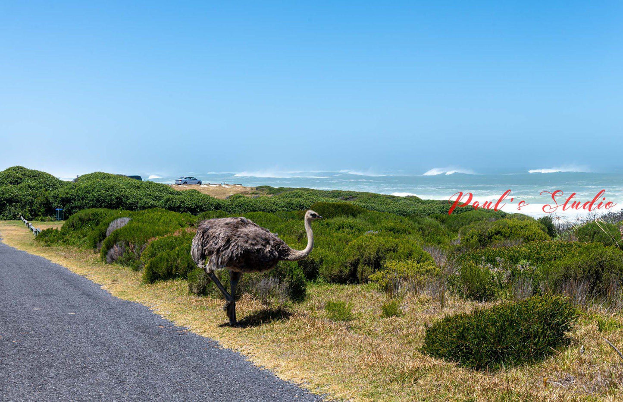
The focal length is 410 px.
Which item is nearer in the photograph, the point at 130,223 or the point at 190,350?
the point at 190,350

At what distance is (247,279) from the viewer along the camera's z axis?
9.45m

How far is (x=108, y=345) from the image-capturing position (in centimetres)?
635

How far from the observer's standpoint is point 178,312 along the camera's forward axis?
8.33 m

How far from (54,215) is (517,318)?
28241 millimetres

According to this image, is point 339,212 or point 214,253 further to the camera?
point 339,212

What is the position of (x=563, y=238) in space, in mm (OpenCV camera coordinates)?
(9698, 1428, 15984)

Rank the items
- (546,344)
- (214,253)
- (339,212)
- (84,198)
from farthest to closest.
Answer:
(84,198)
(339,212)
(214,253)
(546,344)

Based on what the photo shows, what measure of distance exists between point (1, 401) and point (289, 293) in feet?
18.4

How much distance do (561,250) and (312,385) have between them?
8462mm

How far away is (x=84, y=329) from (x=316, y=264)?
608 cm

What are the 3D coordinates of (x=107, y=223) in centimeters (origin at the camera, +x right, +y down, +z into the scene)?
(-821, 92, 1670)

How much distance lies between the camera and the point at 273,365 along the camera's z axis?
5.62m

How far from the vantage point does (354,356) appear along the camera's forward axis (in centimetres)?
582

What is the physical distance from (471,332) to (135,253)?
423 inches

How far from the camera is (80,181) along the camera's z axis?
32719mm

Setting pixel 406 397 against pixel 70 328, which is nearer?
pixel 406 397

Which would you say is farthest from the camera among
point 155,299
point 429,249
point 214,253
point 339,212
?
point 339,212

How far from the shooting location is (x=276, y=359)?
19.2ft

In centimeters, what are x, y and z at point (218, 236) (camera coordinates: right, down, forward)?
(-157, 60, 702)

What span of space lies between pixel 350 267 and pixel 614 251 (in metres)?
5.95

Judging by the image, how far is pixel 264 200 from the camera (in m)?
29.9

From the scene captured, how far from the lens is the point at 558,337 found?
5.71 meters
